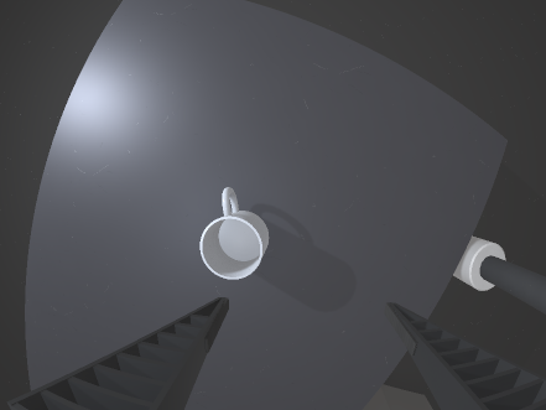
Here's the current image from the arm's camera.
Question: How far back from the lens is the spot at x=334, y=278?
Answer: 0.427 m.

Question: How far does the camera sit from the spot at x=301, y=316?
Answer: 0.435 m.

Question: How far is the spot at x=95, y=219 from me, looking through this camera?
Answer: 0.455 m.

Question: What's the range from the camera to the mug at x=234, y=240?
Answer: 0.431 m.

